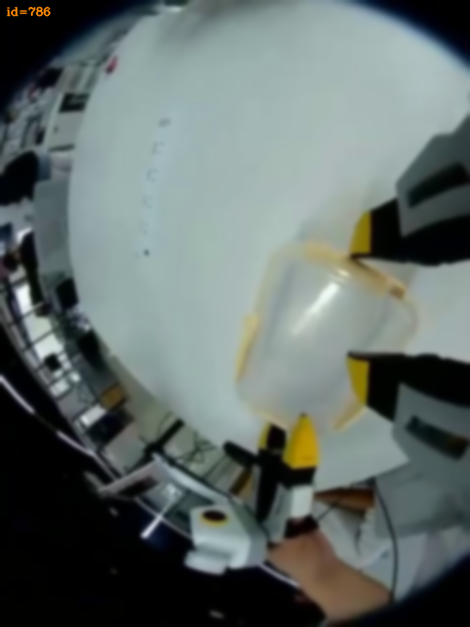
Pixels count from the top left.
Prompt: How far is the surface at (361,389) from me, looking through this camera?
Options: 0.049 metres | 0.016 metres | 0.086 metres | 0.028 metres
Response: 0.086 metres

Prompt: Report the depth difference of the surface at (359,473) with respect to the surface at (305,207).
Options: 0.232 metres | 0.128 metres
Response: 0.128 metres

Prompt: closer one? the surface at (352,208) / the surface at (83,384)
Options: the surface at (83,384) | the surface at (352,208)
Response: the surface at (352,208)

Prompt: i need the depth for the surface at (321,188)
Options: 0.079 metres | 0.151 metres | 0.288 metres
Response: 0.151 metres

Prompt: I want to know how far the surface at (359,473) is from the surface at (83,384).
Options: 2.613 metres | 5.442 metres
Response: 5.442 metres

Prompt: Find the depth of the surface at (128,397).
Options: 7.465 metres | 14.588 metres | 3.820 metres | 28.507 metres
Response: 3.820 metres

